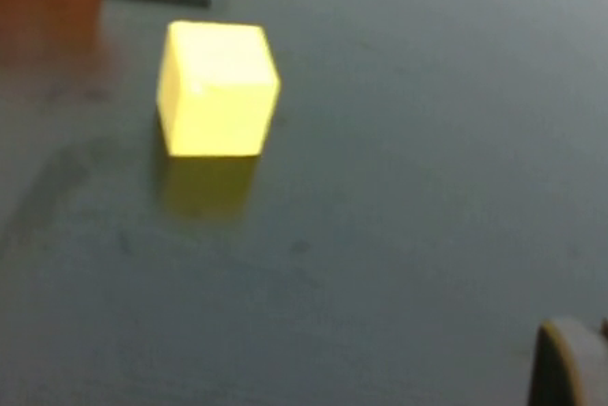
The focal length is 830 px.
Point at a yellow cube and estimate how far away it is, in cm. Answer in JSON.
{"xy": [216, 88], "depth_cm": 29.0}
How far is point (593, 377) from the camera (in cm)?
9.6
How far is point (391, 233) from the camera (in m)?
0.304
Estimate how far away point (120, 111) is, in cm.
31.8
